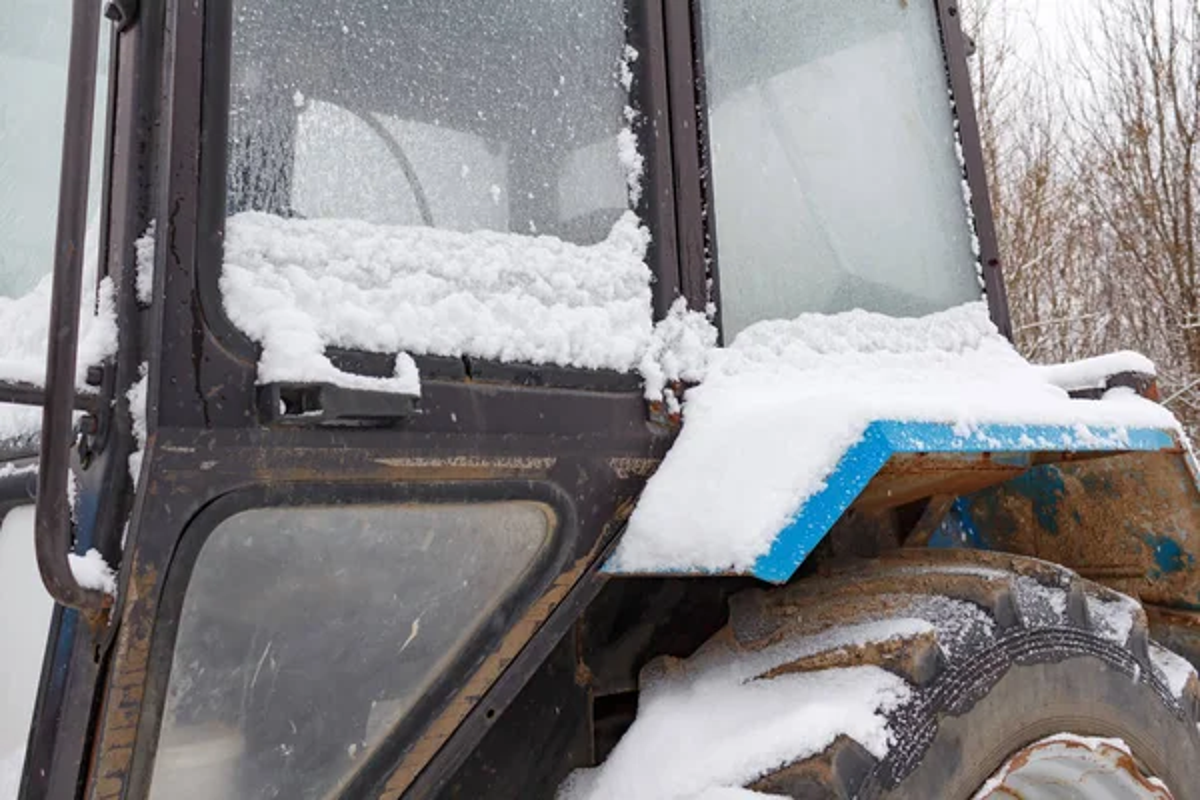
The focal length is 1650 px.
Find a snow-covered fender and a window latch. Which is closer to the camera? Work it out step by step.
Snow-covered fender: at (969, 473), depth ≈ 271.6 cm
Window latch: at (333, 407), depth ≈ 205.8 cm
Comparison: 205.8 < 271.6
Answer: window latch
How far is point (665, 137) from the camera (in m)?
2.480
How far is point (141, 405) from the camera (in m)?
1.984
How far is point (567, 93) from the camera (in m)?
2.404
